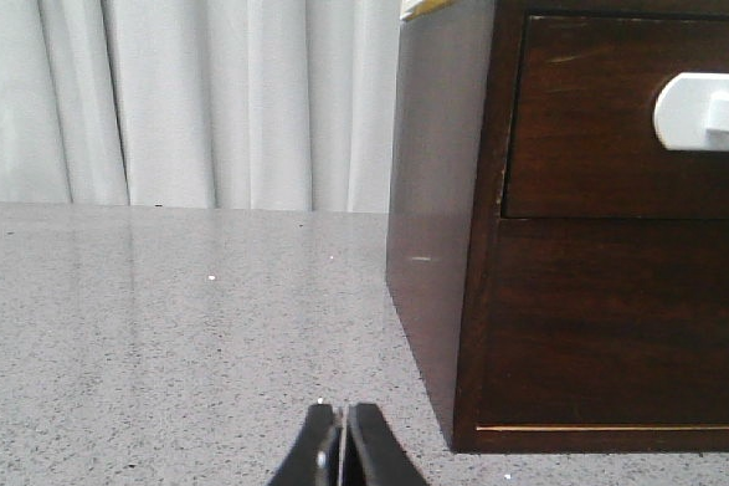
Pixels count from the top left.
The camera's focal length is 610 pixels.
Input: how far do the fingers have to go forward to get to the drawer near (586, 158)
(in inches) Round it.
Output: 6 inches.
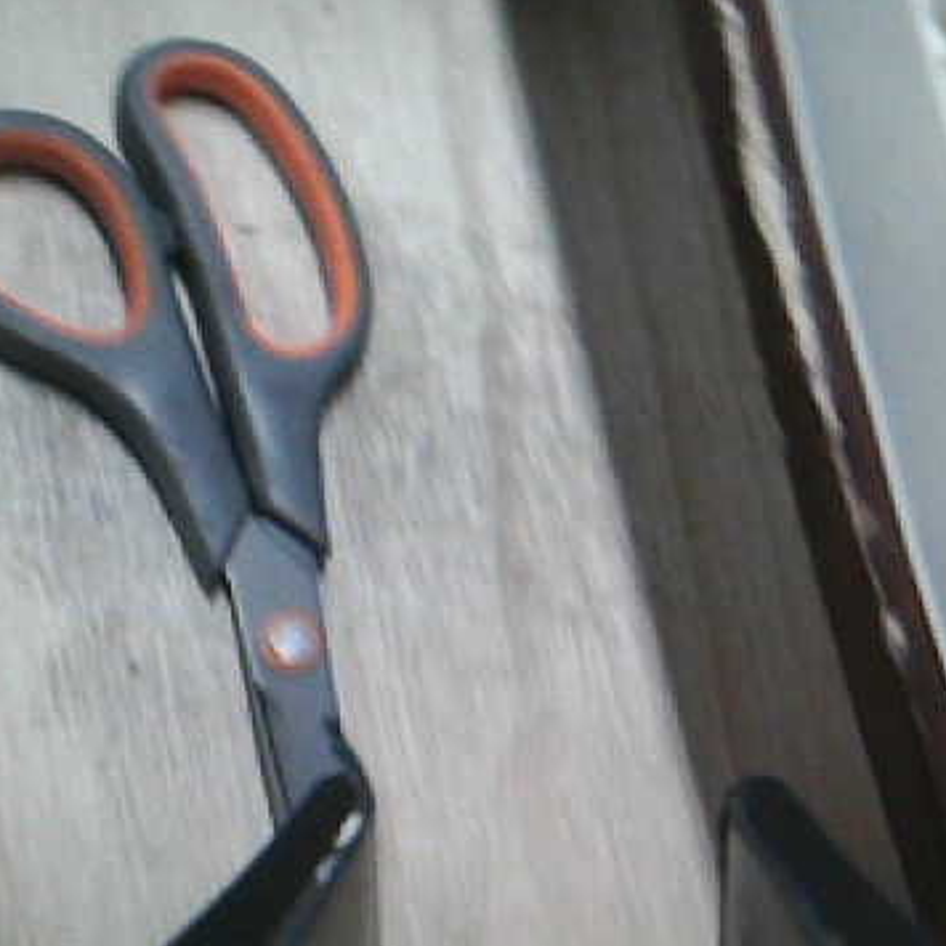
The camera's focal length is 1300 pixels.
Input: how far do the fingers have to go forward to get to the scissors near (237, 474)
(in inches) Round it.
Output: 5 inches.
